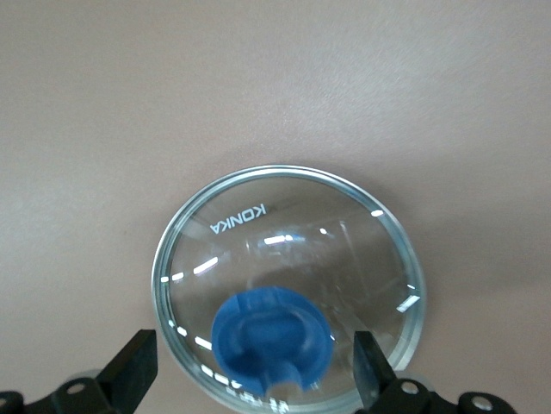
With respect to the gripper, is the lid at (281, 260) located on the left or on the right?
Right.
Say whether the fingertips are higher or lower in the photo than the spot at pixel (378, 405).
Higher.
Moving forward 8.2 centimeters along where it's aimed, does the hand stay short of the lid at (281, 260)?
No.
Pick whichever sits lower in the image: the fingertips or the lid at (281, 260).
The fingertips.
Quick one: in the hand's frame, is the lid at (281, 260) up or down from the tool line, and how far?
Up 2.7 centimeters.
